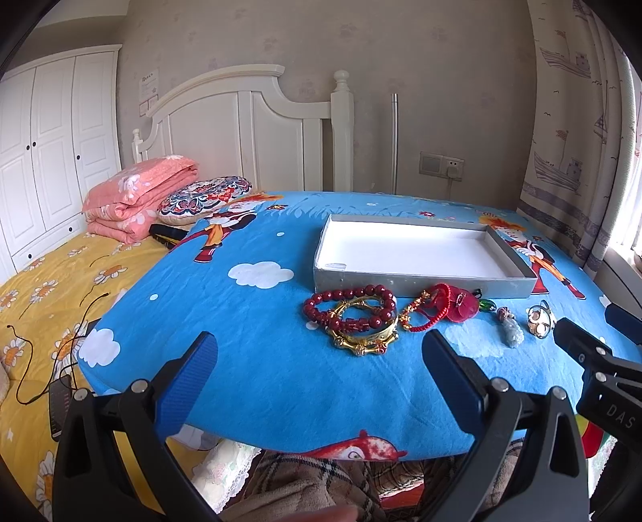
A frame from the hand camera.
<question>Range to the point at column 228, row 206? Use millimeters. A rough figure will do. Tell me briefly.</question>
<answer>545 mm.</answer>
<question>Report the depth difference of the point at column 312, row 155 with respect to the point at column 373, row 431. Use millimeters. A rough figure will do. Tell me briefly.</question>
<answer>About 787 mm.</answer>
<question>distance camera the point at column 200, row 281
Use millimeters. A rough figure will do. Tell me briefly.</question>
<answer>304 mm.</answer>
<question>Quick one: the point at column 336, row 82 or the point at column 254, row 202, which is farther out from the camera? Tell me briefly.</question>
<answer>The point at column 336, row 82 is the more distant one.</answer>
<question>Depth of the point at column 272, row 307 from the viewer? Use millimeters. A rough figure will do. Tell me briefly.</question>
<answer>Estimated at 260 mm.</answer>
